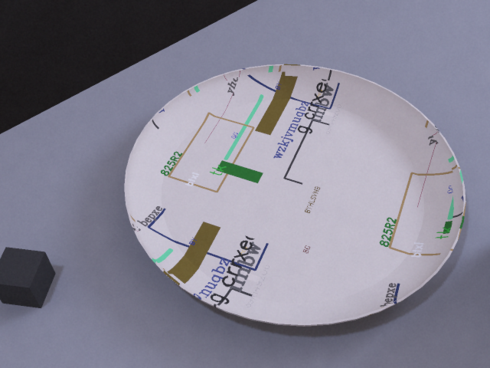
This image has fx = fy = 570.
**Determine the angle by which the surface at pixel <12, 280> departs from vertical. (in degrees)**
89

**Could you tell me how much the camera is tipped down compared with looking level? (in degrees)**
50

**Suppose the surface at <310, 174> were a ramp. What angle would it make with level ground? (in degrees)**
0

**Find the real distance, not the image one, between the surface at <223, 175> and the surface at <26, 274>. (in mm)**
141

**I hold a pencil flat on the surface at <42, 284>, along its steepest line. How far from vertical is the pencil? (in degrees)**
0

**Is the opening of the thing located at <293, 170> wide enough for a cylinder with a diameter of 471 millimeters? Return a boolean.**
false

